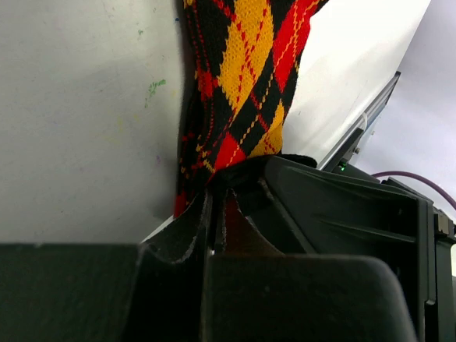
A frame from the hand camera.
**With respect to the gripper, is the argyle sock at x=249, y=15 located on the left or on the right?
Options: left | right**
right

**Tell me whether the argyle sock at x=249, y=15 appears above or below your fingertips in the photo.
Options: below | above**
above

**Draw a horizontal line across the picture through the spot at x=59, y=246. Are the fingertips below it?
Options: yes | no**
no

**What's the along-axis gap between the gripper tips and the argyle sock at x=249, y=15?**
1.6 cm

